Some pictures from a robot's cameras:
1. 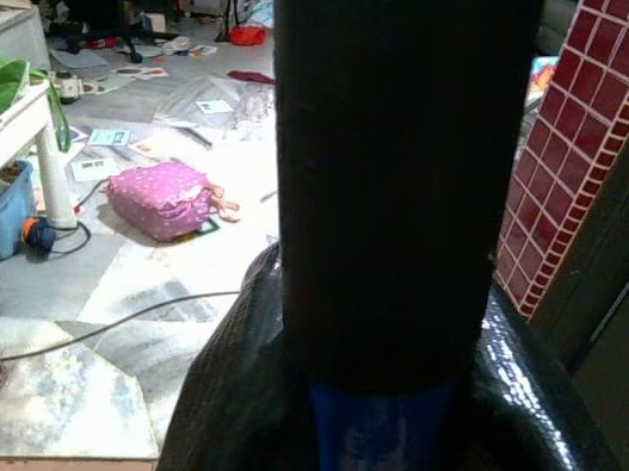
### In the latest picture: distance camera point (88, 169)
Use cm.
153.4 cm

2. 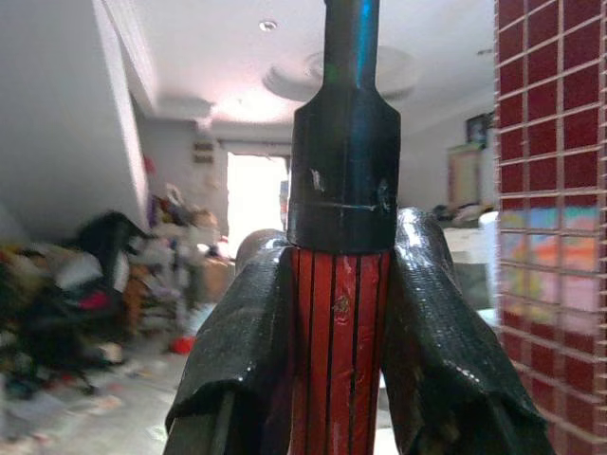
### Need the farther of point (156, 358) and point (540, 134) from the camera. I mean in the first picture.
point (156, 358)

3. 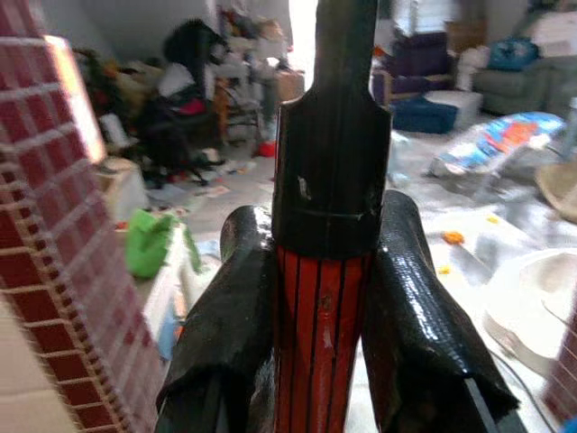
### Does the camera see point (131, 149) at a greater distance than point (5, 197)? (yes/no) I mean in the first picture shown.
yes

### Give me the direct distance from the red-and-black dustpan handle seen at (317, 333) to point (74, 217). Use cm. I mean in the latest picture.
47.5 cm

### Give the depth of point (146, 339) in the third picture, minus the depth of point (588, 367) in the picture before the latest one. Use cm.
19.1 cm

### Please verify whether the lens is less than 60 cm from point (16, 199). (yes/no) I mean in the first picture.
no

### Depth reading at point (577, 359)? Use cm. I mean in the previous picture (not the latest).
47.1 cm

